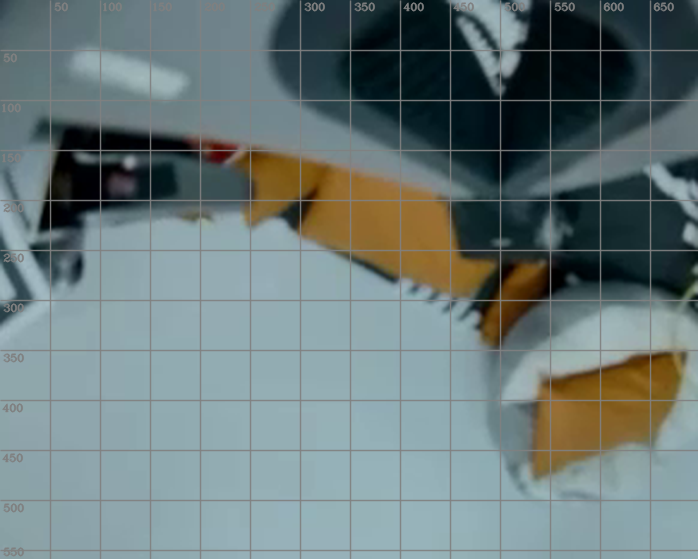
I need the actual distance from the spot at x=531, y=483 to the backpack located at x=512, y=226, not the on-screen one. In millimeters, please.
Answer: The straight-line distance between the spot at x=531, y=483 and the backpack located at x=512, y=226 is 831 mm.
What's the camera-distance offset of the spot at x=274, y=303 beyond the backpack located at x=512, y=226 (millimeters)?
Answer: Depth-wise, the spot at x=274, y=303 exceeds the backpack located at x=512, y=226 by 367 mm.
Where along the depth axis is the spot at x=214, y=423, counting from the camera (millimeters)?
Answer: From the viewpoint of this photo, the spot at x=214, y=423 is 989 mm away.
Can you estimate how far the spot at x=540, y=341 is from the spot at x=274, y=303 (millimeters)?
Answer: Taking depth into account, the spot at x=274, y=303 and the spot at x=540, y=341 are 726 mm apart.
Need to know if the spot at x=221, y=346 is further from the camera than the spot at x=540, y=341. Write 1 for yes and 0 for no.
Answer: 1
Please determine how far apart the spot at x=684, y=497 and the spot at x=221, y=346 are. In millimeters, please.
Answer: In the real scene, the spot at x=684, y=497 and the spot at x=221, y=346 are separated by 2194 mm, point to point.
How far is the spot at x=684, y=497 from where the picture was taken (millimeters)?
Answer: Seen from the camera, the spot at x=684, y=497 lies at a depth of 1066 mm.
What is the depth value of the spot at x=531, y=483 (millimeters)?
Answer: Measured from the camera, the spot at x=531, y=483 is 922 mm away.
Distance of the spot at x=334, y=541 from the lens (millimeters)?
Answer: The image puts the spot at x=334, y=541 at a depth of 1016 mm.
